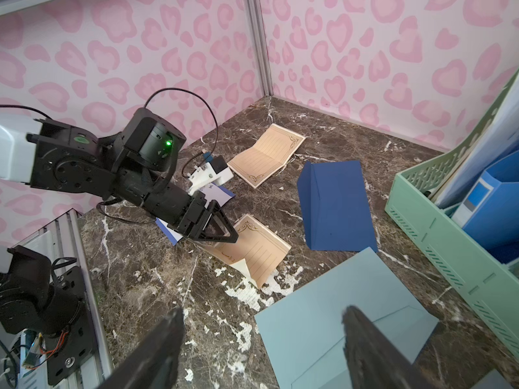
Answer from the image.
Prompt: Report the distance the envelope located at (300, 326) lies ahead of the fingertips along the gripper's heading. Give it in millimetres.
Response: The envelope located at (300, 326): 145 millimetres.

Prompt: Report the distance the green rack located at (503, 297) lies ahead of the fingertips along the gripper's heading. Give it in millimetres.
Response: The green rack located at (503, 297): 111 millimetres.

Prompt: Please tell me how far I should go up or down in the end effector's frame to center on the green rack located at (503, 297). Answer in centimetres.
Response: Go 11.9 centimetres down.

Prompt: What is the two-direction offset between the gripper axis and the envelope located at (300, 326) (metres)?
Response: The gripper should go 0.055 metres right and 0.217 metres down.

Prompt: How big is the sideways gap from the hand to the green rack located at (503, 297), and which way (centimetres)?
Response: Something like 27.2 centimetres right.

